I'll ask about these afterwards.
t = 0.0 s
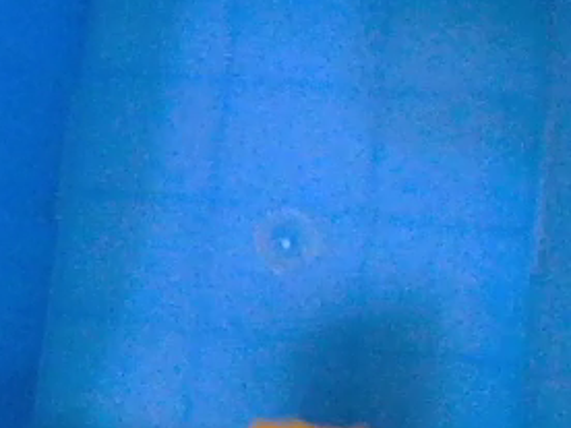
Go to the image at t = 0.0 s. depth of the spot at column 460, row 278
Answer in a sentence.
Its depth is about 20.9 cm.
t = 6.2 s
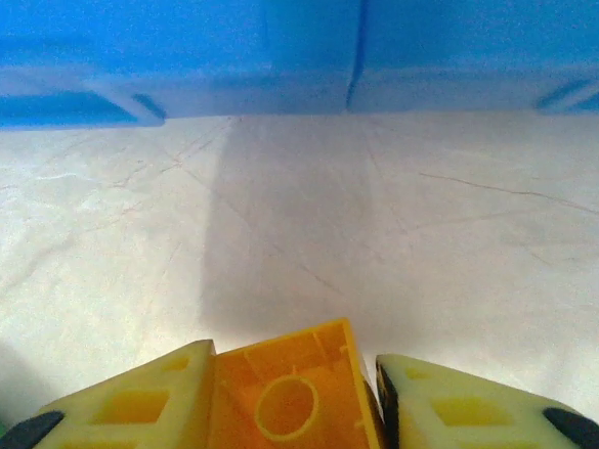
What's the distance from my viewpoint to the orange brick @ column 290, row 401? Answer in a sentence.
The camera is 8.8 cm from the orange brick @ column 290, row 401.
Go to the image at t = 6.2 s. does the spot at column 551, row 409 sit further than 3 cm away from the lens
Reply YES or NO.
YES
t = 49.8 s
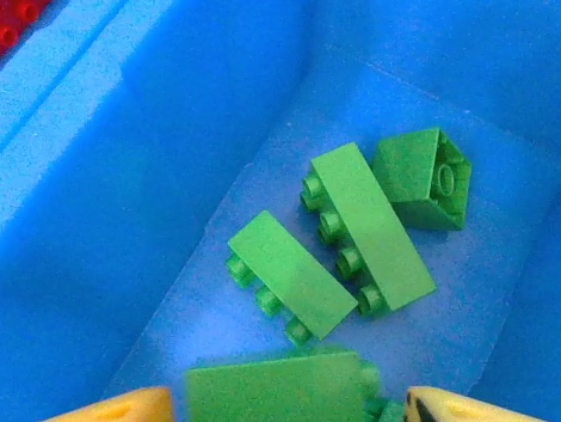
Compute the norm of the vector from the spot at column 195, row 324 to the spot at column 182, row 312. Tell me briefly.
Roughly 0.7 cm in a straight line.
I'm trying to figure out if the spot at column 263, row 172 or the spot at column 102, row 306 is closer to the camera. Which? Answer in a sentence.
The spot at column 102, row 306 is nearer the lens.
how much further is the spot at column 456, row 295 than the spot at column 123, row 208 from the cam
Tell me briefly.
Around 6.5 cm deeper.
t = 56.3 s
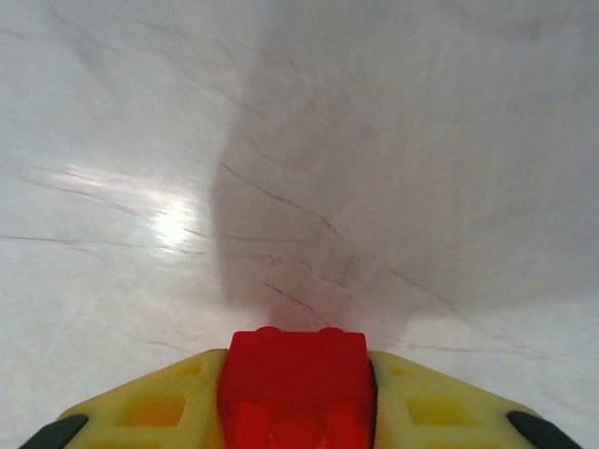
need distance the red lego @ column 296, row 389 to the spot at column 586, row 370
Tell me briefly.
About 9.2 cm apart.
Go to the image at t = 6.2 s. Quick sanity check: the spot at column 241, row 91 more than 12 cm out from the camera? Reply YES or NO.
NO
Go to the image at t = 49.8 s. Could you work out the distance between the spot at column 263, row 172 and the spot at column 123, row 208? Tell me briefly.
About 9.1 cm apart.
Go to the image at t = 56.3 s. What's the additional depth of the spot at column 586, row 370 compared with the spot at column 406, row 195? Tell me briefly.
2.3 cm more distance.
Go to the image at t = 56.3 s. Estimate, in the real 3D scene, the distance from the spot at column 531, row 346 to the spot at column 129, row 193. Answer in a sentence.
They're about 11.6 cm apart.
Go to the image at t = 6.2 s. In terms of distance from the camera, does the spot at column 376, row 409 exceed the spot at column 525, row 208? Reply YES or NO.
NO
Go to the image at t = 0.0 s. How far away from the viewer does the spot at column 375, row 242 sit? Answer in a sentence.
I'd say 21.3 cm.
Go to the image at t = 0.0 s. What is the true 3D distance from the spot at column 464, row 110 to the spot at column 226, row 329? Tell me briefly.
Estimated: 8.5 cm.
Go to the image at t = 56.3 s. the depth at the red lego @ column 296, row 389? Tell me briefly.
About 7.9 cm.
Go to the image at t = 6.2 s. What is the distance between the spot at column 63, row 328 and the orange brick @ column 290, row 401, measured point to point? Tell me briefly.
Close to 7.5 cm.
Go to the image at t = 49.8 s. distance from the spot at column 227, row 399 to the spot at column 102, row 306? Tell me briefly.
Looks like 7.5 cm.
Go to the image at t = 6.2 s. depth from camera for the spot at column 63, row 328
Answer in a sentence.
I'd say 11.8 cm.
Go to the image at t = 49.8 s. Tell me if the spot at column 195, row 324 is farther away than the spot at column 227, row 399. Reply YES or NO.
YES
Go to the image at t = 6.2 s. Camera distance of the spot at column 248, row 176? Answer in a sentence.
The spot at column 248, row 176 sits about 11.3 cm away.
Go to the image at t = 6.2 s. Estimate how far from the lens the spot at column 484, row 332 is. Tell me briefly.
11.2 cm from the camera.
